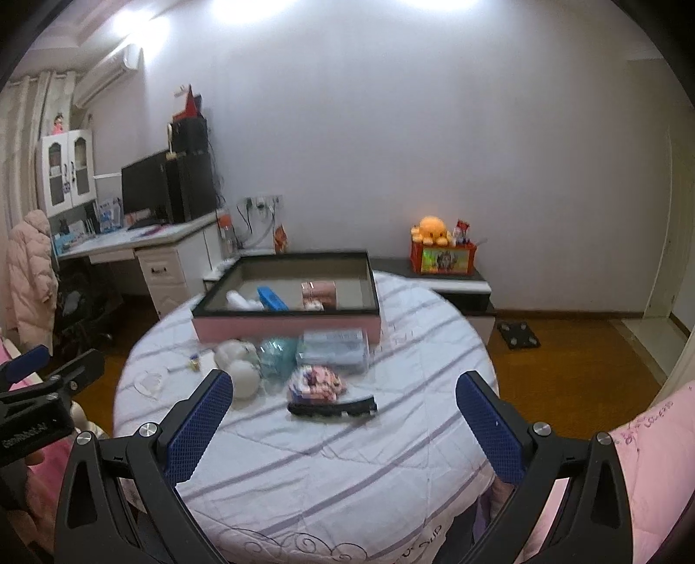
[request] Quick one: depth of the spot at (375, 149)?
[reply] Roughly 4.1 ft from the viewpoint.
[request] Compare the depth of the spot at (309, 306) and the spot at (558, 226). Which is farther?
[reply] The spot at (558, 226) lies farther out.
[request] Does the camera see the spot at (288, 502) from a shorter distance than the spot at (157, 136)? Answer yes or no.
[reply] yes
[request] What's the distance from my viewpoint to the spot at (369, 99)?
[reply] That's 3.7 ft.
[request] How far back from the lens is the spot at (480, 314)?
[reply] The spot at (480, 314) sits about 3.9 ft away.
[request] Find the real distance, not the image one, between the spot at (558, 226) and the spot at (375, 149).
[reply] 4.2 ft
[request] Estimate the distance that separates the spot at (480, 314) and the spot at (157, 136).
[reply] 7.5 ft or so.
